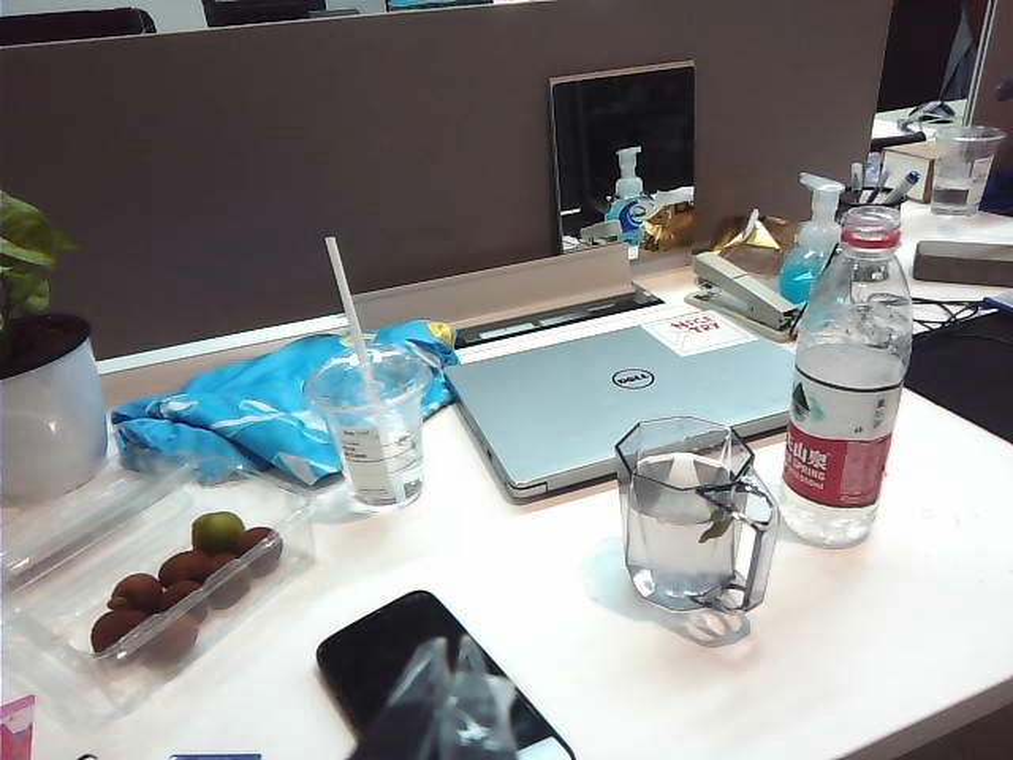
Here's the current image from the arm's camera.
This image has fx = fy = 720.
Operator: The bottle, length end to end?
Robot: Along its longest axis, the bottle measures 0.225 m.
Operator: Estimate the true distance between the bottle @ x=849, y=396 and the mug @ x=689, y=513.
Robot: Going straight from the bottle to the mug covers 0.128 m.
